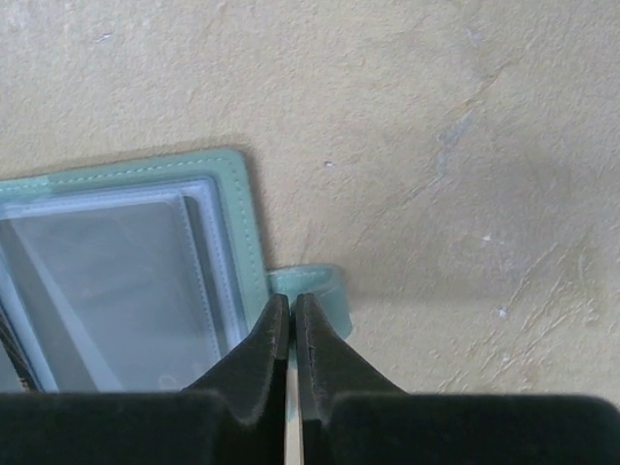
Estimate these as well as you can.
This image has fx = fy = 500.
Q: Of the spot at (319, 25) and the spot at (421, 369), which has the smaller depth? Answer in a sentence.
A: Comparing the spot at (319, 25) and the spot at (421, 369), the smaller distance from the camera belongs to the spot at (319, 25).
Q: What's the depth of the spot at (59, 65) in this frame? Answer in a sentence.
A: The estimated depth of the spot at (59, 65) from the camera is 13.8 centimeters.
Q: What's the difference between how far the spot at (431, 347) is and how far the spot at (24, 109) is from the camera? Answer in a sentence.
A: Seen from the camera, the spot at (431, 347) lies further off than the spot at (24, 109) by about 3.5 centimeters.
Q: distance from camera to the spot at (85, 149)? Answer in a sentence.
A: The spot at (85, 149) lies at roughly 14.7 centimeters from the camera.
